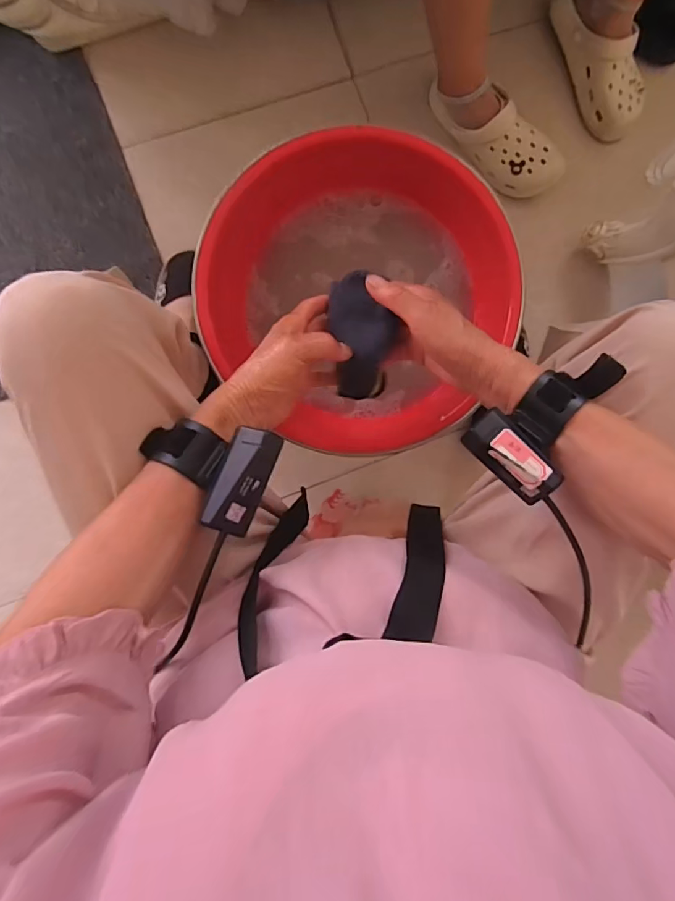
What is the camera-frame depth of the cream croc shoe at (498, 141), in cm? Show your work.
Edges: (435, 83), (534, 197)
Physical size parallel to the image plane ≈ 23.8 cm
Size in the image = sqrt((534 - 435)^2 + (197 - 83)^2) = 151 px
Focal length ≈ 490 px
Distance from the camera = focal length * physical size / size in the image = 490 * 23.8 / 151 = 77.2 cm
